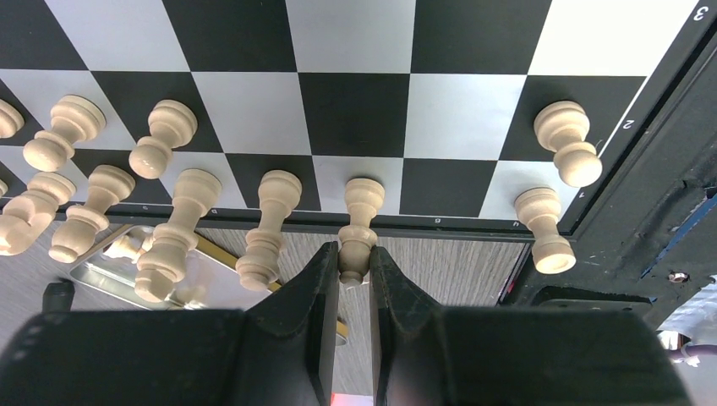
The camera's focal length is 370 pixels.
To center the gripper on the dozen pale beige wooden chessmen at (198, 186), go left or right?
left

To center the gripper on the board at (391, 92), go left or right?
right

To center the gripper on the pale pawn at (111, 181), go left or right?
left

remaining gripper advance to the board?
roughly 2 cm

